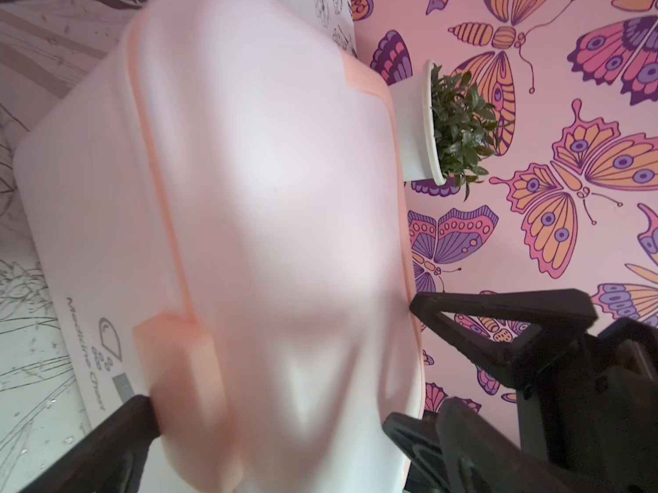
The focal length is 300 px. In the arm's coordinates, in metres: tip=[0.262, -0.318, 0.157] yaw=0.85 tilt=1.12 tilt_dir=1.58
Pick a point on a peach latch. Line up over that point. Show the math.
Peach latch: at (183, 376)
Going straight down, the gripper lands at: (299, 413)
Error right in the image ≈ -0.031 m
Error up in the image ≈ 0.014 m
Image right, in the arm's axes = (cos(yaw), sin(yaw)) = (cos(0.85), sin(0.85)) = (0.660, 0.751)
Image up, in the arm's axes = (-sin(yaw), cos(yaw)) = (-0.751, 0.660)
Move = error right * image right + error up * image up = -0.031 * (0.660, 0.751) + 0.014 * (-0.751, 0.660) = (-0.031, -0.014) m
Goal = tip + move = (0.262, -0.318) + (-0.031, -0.014) = (0.231, -0.332) m
Distance to move = sqrt((-0.031)^2 + (-0.014)^2) = 0.034 m
Lined up to begin with (within 0.02 m)? 0.034 >= 0.02, so no
